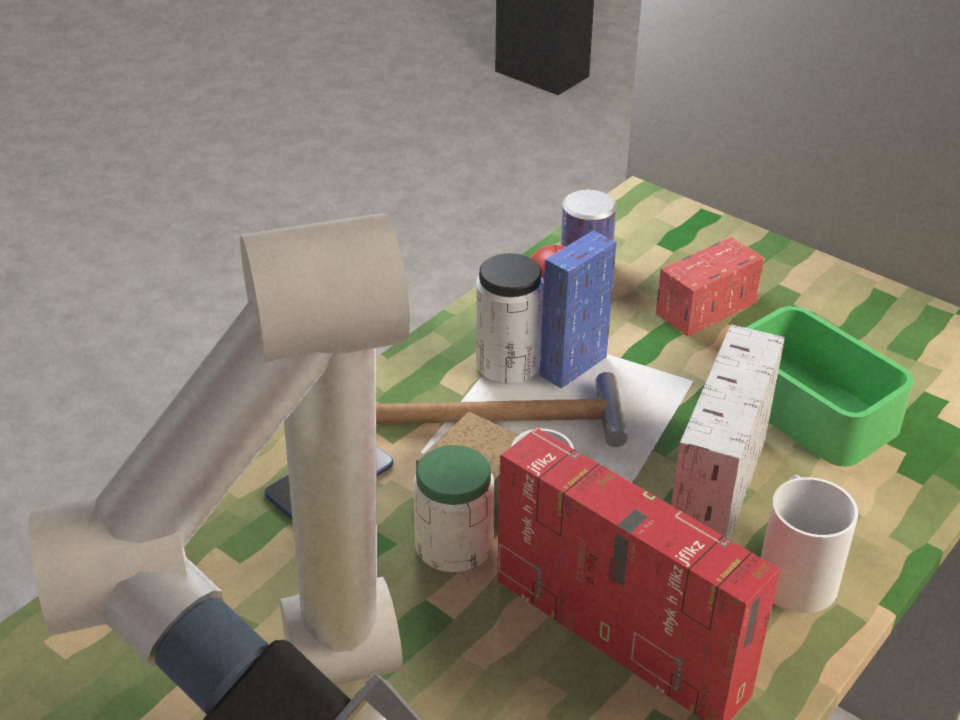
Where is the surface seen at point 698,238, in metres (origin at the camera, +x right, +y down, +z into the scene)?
(0.321, -0.178, 1.933)

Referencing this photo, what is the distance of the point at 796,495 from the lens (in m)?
1.389

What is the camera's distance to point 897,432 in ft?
5.231

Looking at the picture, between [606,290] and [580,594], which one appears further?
[606,290]

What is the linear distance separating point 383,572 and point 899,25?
939 millimetres

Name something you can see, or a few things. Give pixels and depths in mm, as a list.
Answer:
- box (709, 286): 1718 mm
- jar (509, 318): 1599 mm

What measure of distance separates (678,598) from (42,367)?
225.9cm

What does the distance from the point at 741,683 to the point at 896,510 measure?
1.196 feet

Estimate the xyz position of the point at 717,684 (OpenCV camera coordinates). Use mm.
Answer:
(222, 304, 1234)

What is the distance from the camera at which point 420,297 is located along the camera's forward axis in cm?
333.4

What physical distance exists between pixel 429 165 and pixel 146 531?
3.083 m

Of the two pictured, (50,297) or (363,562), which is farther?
(50,297)

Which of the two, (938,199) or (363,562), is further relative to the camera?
(938,199)

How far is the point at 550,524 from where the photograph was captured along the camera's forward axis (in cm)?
129.5

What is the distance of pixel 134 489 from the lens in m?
0.831

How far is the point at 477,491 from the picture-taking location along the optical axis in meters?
1.358

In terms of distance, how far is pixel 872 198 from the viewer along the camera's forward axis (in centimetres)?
180.9

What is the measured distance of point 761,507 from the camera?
1504 mm
